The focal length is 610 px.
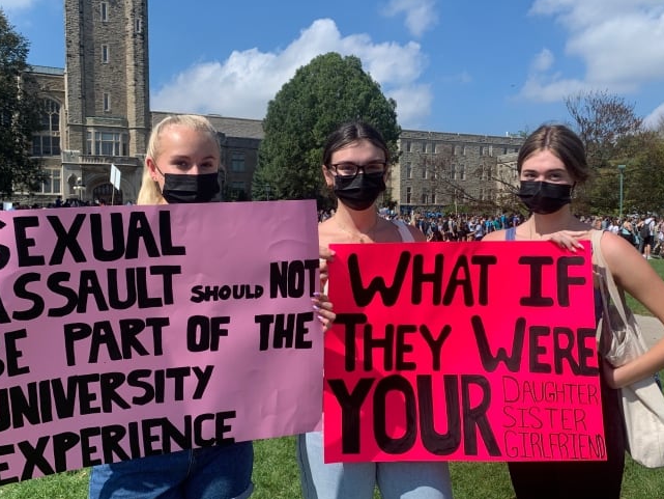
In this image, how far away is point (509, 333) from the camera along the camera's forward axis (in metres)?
2.46

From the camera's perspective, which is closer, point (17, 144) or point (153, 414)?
point (153, 414)

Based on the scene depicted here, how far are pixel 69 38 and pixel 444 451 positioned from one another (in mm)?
71300

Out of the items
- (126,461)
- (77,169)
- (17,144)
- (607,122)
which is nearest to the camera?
(126,461)

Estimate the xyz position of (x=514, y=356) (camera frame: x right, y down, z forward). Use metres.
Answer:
(0.74, 0.43, 2.45)

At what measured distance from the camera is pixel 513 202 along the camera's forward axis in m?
25.4

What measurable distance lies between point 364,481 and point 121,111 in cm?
6934

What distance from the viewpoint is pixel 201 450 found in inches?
86.0

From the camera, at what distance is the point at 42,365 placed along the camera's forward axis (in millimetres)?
2101

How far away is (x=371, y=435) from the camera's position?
7.63 ft

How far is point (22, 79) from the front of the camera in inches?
1873

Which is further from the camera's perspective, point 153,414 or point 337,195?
point 337,195

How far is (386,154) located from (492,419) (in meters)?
1.20

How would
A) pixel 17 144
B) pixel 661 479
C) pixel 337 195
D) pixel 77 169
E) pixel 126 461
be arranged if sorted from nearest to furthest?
pixel 126 461, pixel 337 195, pixel 661 479, pixel 17 144, pixel 77 169

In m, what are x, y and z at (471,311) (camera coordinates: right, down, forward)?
(0.57, 0.25, 2.47)

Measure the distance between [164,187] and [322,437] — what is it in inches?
44.8

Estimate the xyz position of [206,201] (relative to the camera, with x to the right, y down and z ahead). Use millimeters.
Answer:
(-493, -187, 2390)

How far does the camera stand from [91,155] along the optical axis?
64.1 metres

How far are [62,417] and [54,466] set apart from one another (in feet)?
0.56

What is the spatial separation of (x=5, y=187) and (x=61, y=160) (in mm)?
24154

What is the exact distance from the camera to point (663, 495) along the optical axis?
407cm

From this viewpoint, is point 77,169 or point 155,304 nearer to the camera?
point 155,304

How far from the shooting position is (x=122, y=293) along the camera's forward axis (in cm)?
219
